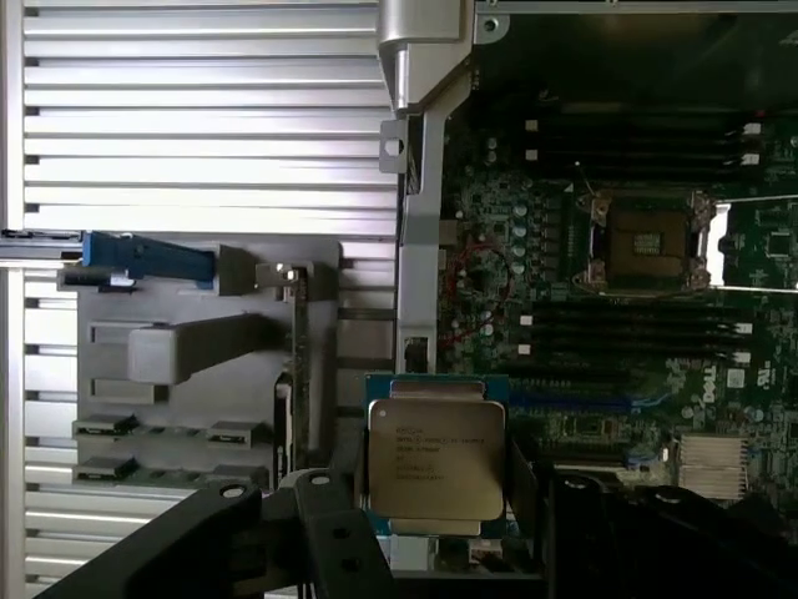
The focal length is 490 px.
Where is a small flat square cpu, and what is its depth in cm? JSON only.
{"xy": [434, 464], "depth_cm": 13.6}
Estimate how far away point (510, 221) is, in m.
0.361
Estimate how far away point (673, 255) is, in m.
0.350
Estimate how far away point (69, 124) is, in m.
0.399
